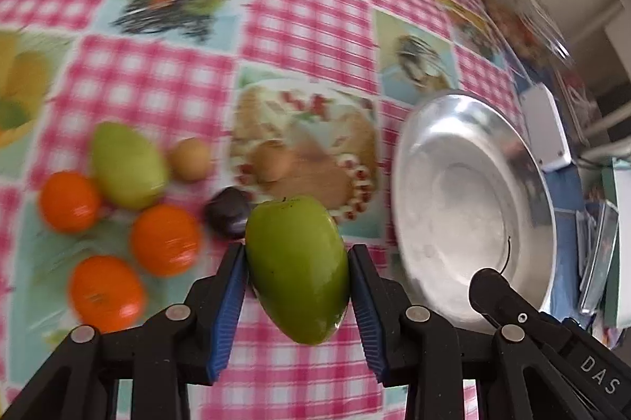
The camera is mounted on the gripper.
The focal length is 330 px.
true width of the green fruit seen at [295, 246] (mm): 33
